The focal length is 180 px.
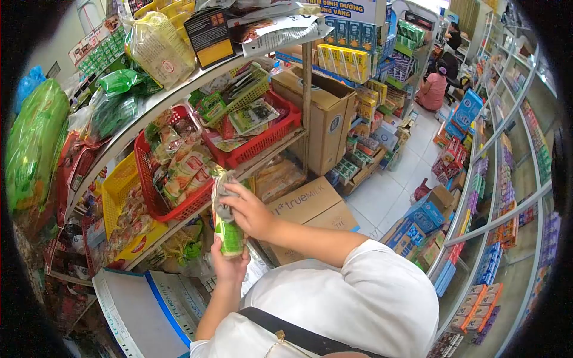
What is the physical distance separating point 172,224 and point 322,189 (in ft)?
2.22

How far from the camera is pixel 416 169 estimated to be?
1.64m

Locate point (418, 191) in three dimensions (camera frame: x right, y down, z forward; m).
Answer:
(1.318, 0.215, 1.493)

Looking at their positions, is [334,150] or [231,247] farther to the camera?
[334,150]

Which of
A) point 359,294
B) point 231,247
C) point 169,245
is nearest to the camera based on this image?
point 359,294

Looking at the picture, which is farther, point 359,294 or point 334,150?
point 334,150

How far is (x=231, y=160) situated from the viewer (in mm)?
553

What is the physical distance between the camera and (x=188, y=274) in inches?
31.81

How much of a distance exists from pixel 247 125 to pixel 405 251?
4.572 ft

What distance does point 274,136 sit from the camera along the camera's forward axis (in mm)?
630

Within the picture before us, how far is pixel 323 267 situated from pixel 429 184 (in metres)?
1.87

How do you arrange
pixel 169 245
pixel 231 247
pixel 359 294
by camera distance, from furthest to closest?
pixel 169 245 → pixel 231 247 → pixel 359 294

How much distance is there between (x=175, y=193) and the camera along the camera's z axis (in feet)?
1.47

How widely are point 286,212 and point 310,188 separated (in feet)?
0.55

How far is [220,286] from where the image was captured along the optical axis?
0.31 metres

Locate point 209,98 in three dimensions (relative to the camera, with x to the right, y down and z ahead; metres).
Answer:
(-0.307, -0.279, 0.634)

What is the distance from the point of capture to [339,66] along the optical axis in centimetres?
59.2

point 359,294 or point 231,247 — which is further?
point 231,247

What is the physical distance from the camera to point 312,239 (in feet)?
1.18

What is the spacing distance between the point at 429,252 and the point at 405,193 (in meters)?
0.80

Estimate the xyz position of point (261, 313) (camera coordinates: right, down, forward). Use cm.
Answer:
(-3.9, 21.4, 21.0)

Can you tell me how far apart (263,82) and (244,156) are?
292mm

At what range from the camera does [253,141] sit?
0.57 m
